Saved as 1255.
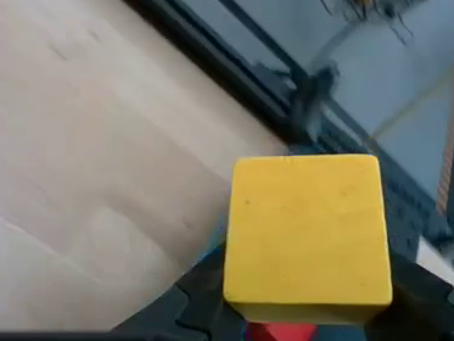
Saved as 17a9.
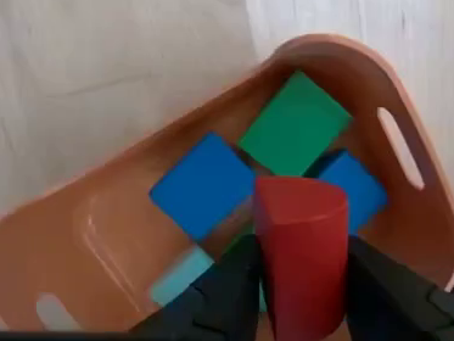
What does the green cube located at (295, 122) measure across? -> Maybe 4.0 centimetres.
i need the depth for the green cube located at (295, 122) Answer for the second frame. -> Somewhere near 16.2 centimetres.
